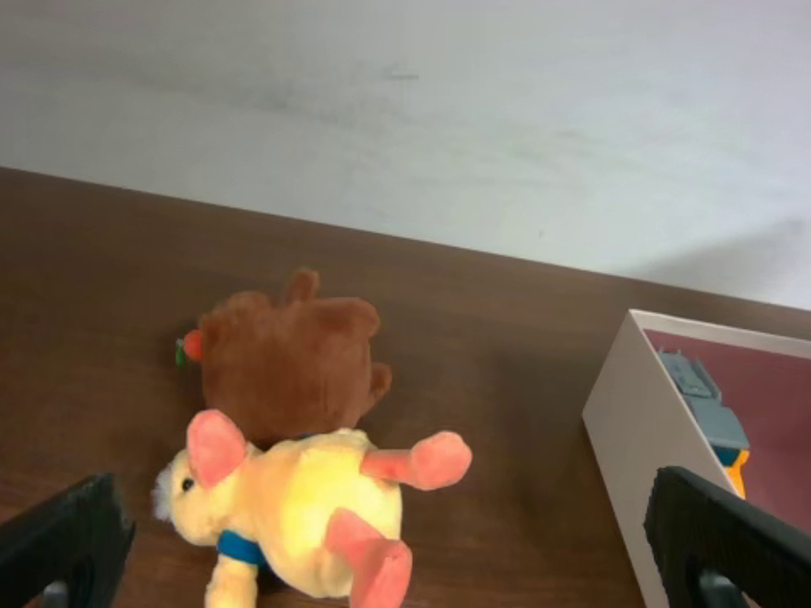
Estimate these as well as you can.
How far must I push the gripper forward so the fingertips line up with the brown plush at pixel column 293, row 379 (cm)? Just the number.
17
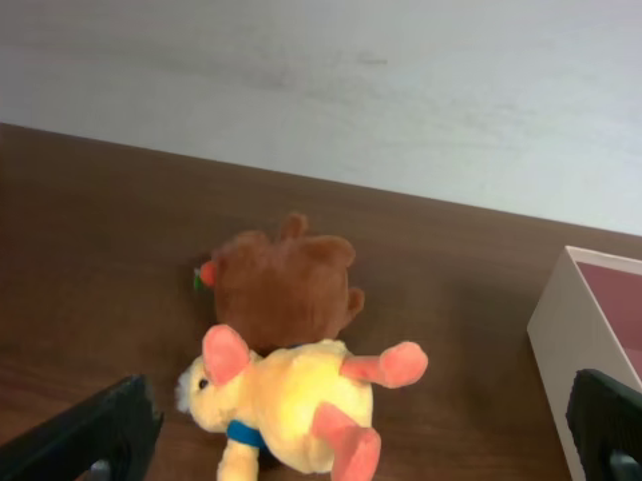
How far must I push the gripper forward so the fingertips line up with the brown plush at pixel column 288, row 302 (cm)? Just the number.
17
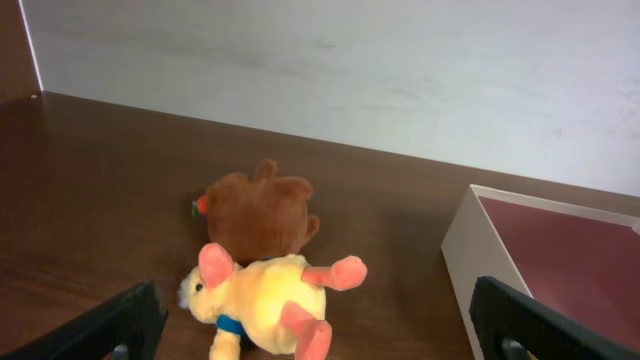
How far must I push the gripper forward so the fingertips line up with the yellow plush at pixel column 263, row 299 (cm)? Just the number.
9
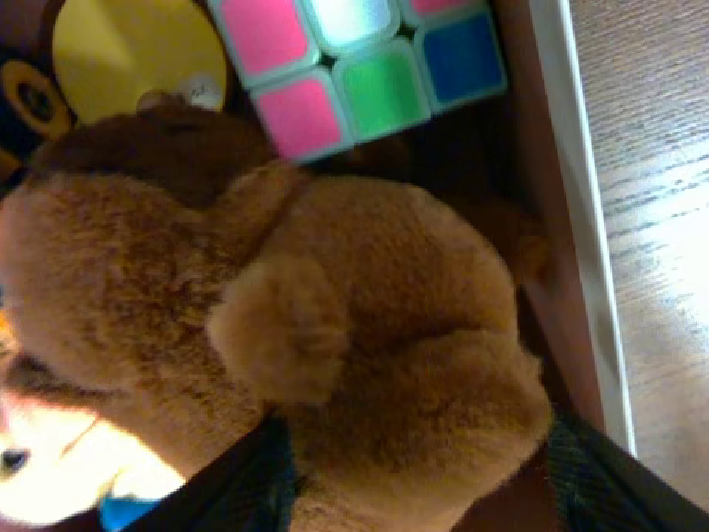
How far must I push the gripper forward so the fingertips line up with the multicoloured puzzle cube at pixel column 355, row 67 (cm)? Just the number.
4
